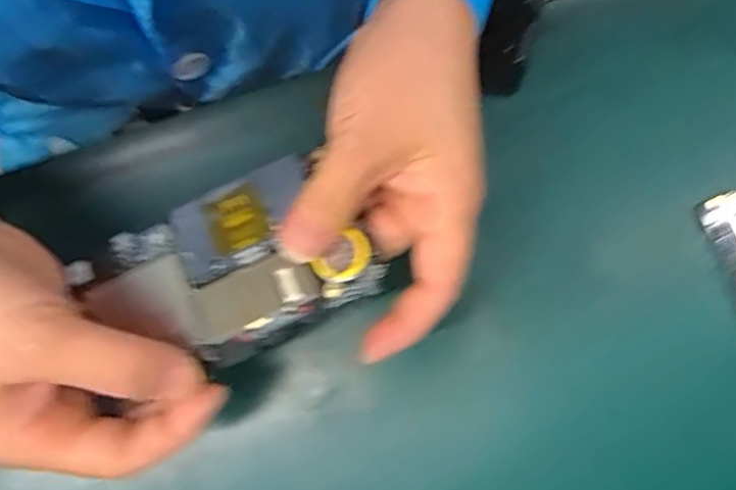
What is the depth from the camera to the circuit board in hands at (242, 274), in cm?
25.8
